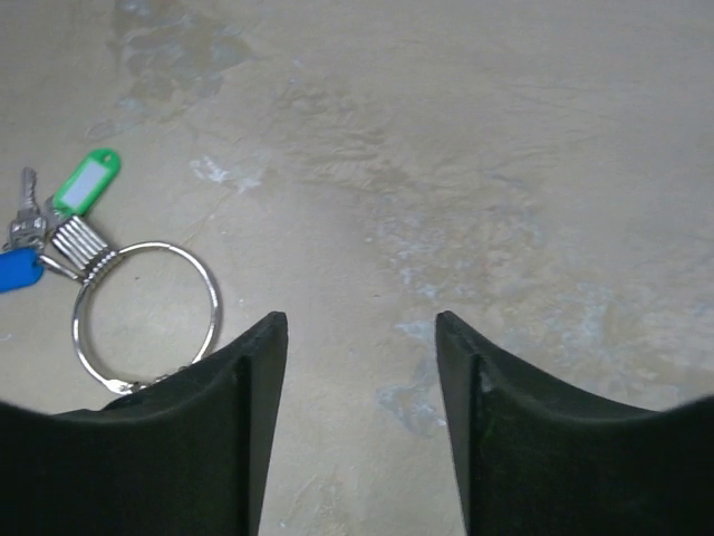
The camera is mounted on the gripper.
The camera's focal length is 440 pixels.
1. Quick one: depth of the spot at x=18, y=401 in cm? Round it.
24
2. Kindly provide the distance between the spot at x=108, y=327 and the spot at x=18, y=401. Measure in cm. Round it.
6
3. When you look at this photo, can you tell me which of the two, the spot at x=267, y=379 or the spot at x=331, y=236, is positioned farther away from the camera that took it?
spot at x=331, y=236
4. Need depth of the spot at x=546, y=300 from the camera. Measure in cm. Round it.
23
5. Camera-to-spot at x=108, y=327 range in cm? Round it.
25
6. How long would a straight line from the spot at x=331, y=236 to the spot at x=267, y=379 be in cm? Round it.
13
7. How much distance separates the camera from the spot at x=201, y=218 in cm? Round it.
25
